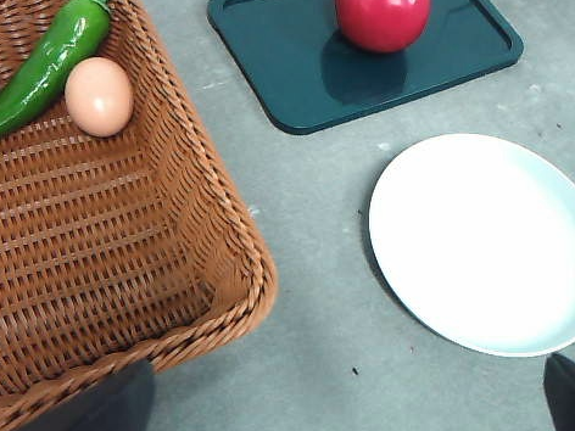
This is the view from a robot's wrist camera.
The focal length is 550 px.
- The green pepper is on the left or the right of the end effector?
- left
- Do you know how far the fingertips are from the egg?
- 12.8 inches
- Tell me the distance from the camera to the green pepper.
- 14.8 inches
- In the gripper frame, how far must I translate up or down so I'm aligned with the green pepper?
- up: 1.9 inches
